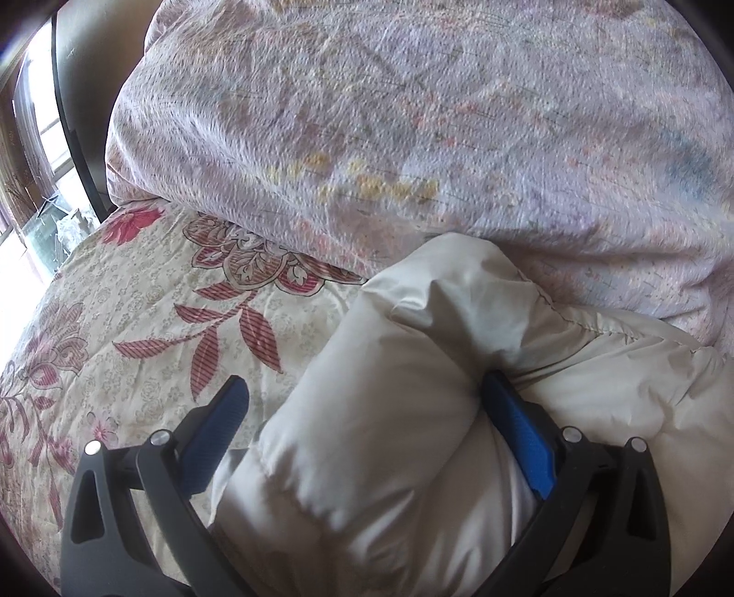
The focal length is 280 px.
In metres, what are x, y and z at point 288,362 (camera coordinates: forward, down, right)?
(0.126, 0.029, -0.036)

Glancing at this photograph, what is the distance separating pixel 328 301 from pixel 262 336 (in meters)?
0.038

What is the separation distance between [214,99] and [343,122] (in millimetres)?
84

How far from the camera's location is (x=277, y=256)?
160 mm

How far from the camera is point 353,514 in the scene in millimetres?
64

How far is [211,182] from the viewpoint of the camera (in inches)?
5.61

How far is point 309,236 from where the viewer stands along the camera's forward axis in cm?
14.3

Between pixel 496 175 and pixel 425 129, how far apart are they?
0.038 metres

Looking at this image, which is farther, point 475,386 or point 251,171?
point 251,171

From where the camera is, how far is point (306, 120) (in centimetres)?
11.4

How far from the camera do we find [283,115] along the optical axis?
0.375ft

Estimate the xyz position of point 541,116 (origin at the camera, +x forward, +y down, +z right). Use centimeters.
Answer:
(9.1, -8.5, 8.1)

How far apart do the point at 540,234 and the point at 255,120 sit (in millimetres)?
147

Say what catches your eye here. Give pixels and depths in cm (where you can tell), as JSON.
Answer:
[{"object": "cream bedspread", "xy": [138, 331], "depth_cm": 12.4}, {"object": "bulky pink-lilac floral quilt", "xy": [413, 138], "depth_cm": 11.0}, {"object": "puffy cream-white padded coat", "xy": [413, 413]}, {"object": "window", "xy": [41, 138]}]

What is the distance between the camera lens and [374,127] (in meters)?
0.111

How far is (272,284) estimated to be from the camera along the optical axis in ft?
0.489

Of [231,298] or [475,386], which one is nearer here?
[475,386]
